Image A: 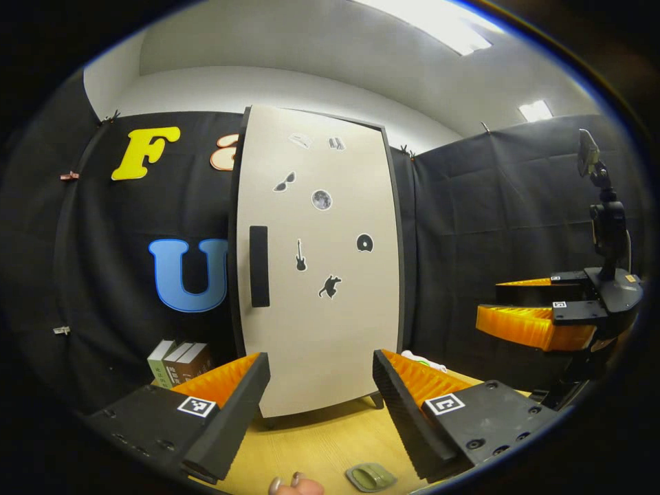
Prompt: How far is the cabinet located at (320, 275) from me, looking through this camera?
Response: 45.3 centimeters

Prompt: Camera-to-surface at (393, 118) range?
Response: 139.0 centimeters

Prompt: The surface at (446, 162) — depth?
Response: 110.7 centimeters

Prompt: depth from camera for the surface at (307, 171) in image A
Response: 46.4 centimeters

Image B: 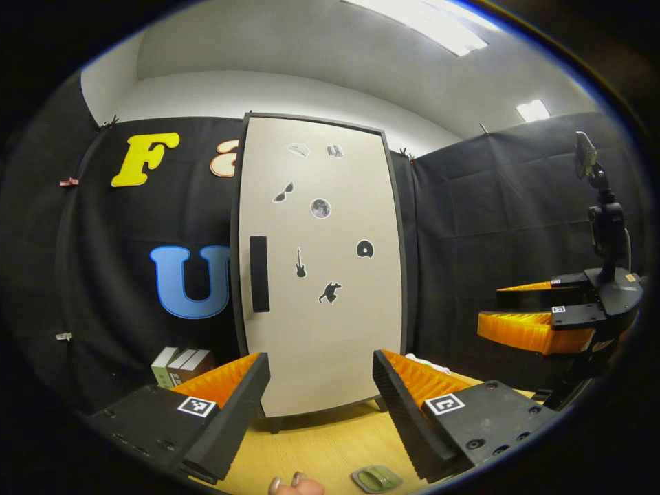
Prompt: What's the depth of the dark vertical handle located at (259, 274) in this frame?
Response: 38.8 centimeters

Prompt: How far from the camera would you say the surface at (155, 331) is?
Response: 59.7 centimeters

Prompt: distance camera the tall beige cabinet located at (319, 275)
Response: 46.0 centimeters

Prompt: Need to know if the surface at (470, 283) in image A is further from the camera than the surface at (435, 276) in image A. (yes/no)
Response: no

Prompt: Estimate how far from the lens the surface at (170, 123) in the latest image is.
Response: 70.4 centimeters

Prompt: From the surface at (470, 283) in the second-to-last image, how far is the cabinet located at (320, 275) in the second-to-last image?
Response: 86.4 centimeters

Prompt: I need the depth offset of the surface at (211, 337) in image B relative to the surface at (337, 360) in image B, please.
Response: 27.7 centimeters

